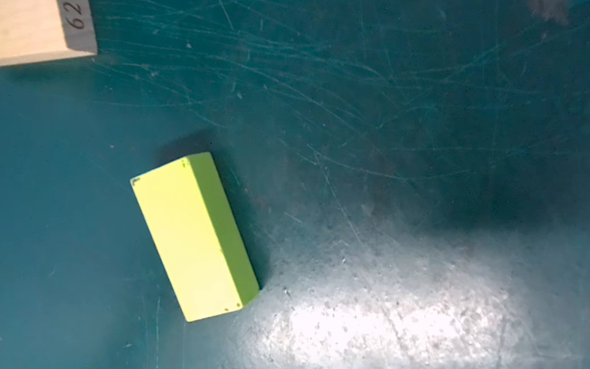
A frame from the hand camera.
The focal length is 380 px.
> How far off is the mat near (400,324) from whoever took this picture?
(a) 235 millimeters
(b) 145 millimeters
b
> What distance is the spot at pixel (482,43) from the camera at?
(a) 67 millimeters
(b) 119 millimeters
b
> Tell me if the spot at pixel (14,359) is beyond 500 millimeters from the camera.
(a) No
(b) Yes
a
